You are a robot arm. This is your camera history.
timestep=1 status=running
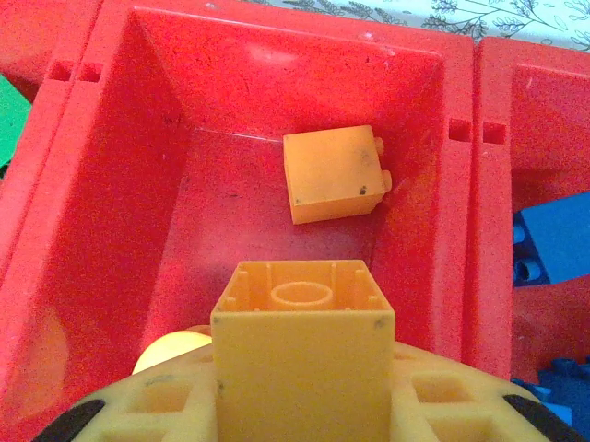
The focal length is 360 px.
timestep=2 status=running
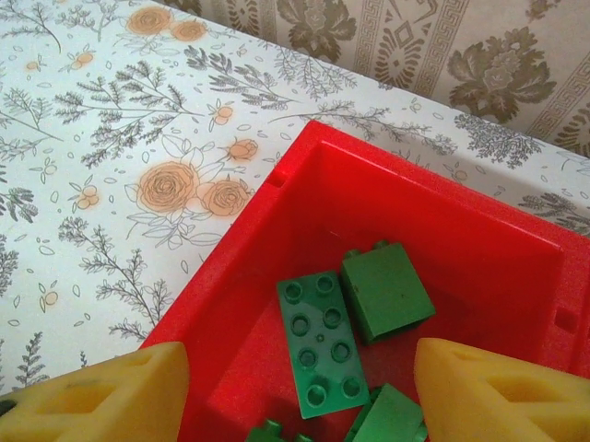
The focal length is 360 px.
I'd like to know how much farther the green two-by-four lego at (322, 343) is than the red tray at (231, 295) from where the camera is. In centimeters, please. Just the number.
2.7
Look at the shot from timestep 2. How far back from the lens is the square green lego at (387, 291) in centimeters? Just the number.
16.7
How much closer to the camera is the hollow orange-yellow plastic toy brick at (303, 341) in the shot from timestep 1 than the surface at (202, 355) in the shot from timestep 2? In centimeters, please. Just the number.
8.2
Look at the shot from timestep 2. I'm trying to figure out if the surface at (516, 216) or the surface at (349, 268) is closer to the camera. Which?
surface at (516, 216)
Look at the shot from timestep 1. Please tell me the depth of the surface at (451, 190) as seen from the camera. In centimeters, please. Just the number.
10.1
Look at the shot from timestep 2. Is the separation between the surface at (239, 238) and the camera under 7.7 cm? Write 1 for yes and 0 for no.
0
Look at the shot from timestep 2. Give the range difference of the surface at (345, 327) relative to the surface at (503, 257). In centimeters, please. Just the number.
2.4
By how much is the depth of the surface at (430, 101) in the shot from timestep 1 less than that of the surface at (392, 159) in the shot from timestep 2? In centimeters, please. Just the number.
2.9
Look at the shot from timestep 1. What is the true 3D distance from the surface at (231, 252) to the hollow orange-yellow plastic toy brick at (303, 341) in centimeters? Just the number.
11.6
